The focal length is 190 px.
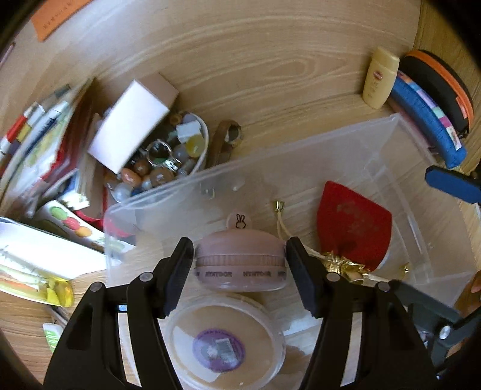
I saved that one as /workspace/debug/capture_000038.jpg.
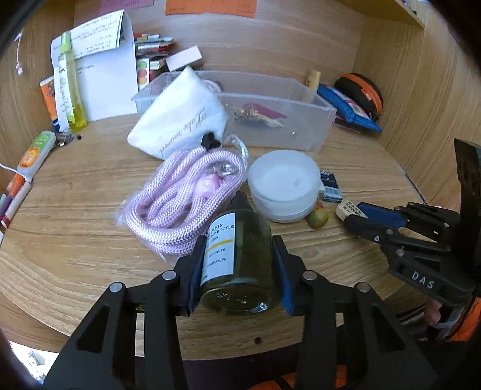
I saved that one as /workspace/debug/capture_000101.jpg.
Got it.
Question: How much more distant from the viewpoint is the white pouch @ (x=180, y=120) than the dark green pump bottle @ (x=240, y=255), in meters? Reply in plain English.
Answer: The distance from the camera to the white pouch @ (x=180, y=120) exceeds that to the dark green pump bottle @ (x=240, y=255) by 0.080 meters.

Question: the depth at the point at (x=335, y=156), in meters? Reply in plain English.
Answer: The distance from the camera to the point at (x=335, y=156) is 0.266 meters.

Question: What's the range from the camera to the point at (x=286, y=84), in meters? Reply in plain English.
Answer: The camera is separated from the point at (x=286, y=84) by 0.311 meters.

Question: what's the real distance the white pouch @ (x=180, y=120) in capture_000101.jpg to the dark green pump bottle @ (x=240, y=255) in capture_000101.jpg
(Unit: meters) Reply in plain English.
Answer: The segment joining the white pouch @ (x=180, y=120) in capture_000101.jpg and the dark green pump bottle @ (x=240, y=255) in capture_000101.jpg has a length of 0.139 meters.

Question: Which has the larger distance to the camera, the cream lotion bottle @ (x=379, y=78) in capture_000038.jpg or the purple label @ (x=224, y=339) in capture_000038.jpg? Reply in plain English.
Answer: Between the purple label @ (x=224, y=339) in capture_000038.jpg and the cream lotion bottle @ (x=379, y=78) in capture_000038.jpg, the one that lies farther from the camera is the cream lotion bottle.

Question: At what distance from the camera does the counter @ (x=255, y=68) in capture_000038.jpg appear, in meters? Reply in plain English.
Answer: The distance between the lens and the counter @ (x=255, y=68) in capture_000038.jpg is 0.168 meters.

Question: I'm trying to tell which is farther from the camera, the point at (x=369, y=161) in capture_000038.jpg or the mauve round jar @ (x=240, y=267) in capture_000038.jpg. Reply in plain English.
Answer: Of the point at (x=369, y=161) in capture_000038.jpg and the mauve round jar @ (x=240, y=267) in capture_000038.jpg, the one sitting further away is the point at (x=369, y=161) in capture_000038.jpg.

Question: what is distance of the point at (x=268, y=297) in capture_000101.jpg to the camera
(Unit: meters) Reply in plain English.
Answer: The camera depth at the point at (x=268, y=297) in capture_000101.jpg is 0.074 meters.

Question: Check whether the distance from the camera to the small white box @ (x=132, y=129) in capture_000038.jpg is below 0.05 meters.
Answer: no

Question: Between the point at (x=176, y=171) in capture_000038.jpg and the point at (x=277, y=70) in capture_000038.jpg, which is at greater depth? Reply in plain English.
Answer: When the point at (x=176, y=171) in capture_000038.jpg and the point at (x=277, y=70) in capture_000038.jpg are compared by camera distance, the farther is the point at (x=277, y=70) in capture_000038.jpg.

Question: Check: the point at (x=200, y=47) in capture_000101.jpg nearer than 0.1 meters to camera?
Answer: no

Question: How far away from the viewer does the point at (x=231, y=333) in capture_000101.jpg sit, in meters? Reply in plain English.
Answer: The point at (x=231, y=333) in capture_000101.jpg sits 0.097 meters from the camera.

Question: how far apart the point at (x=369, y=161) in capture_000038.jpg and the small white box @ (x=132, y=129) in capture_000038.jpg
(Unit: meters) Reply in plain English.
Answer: A string stretched from the point at (x=369, y=161) in capture_000038.jpg to the small white box @ (x=132, y=129) in capture_000038.jpg would measure 0.225 meters.

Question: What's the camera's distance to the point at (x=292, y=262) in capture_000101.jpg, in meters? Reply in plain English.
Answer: The point at (x=292, y=262) in capture_000101.jpg has a depth from the camera of 0.084 meters.

